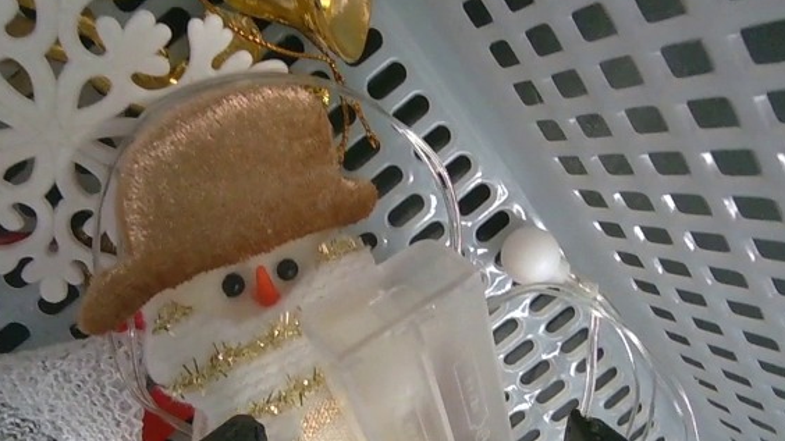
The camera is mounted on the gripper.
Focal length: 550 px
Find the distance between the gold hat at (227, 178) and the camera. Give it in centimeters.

About 10.2 cm

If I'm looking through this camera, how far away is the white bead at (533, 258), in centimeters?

About 14.1 cm

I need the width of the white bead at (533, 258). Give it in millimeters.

About 15 mm

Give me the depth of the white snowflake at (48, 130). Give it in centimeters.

About 10.0 cm

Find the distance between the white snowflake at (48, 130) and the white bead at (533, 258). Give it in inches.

About 4.3 in

